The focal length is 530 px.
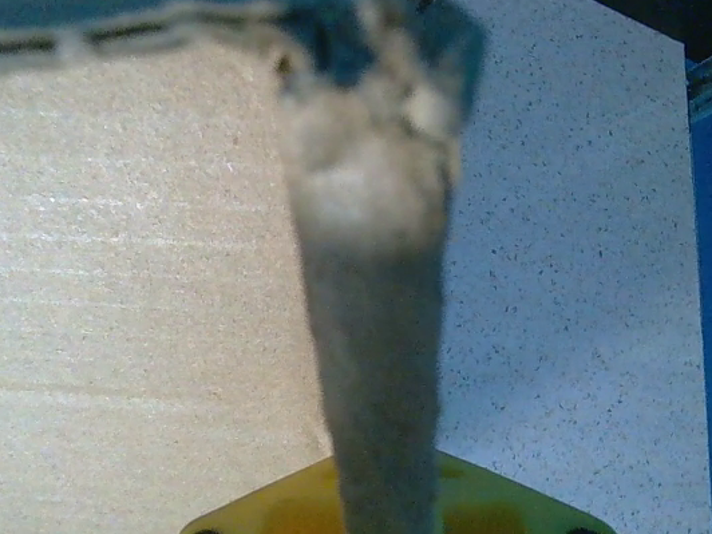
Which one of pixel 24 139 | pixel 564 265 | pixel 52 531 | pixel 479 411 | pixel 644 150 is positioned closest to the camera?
pixel 52 531

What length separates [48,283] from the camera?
9.87 inches

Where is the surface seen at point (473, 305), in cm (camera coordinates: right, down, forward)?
(7.6, 2.5, 33.5)

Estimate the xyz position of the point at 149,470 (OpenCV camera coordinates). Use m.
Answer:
(-0.098, 0.097, 0.250)

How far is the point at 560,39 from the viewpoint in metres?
0.415

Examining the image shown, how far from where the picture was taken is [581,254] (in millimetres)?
380

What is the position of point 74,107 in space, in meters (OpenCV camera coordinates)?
(-0.136, -0.077, 0.262)

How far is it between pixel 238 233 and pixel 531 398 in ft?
0.706

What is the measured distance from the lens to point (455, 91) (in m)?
0.363

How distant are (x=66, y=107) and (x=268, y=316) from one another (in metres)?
0.140

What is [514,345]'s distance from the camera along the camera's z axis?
1.119ft

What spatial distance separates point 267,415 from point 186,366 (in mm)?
48

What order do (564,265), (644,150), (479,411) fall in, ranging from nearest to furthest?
(479,411)
(564,265)
(644,150)

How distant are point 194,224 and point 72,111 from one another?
7.8 cm

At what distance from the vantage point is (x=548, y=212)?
375mm

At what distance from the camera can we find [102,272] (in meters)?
0.259

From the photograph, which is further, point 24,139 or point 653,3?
point 653,3

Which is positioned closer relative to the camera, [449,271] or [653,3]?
[449,271]

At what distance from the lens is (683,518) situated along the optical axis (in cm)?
36.8

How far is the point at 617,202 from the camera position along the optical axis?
15.91 inches

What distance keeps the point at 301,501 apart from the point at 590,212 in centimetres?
37.8

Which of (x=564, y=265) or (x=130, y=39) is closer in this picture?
(x=130, y=39)

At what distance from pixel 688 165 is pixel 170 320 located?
0.445 meters
